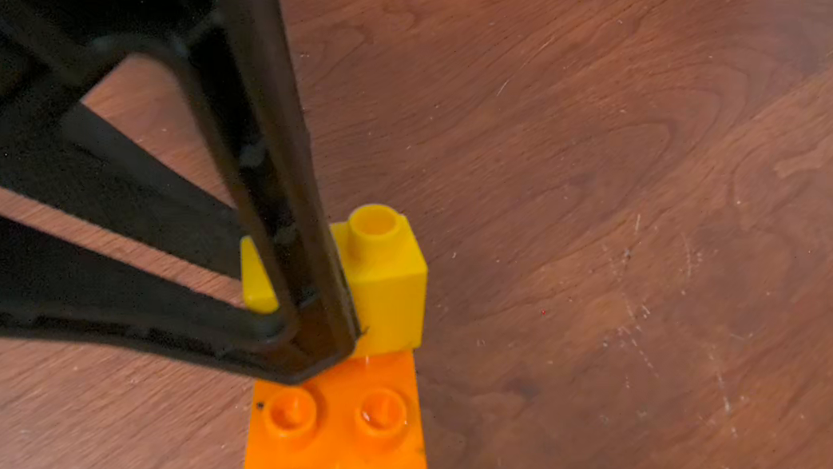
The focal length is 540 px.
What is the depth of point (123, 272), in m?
0.081
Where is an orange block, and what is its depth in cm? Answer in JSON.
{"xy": [337, 436], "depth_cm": 9.0}
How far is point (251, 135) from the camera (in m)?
0.060
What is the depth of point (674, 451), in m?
0.151
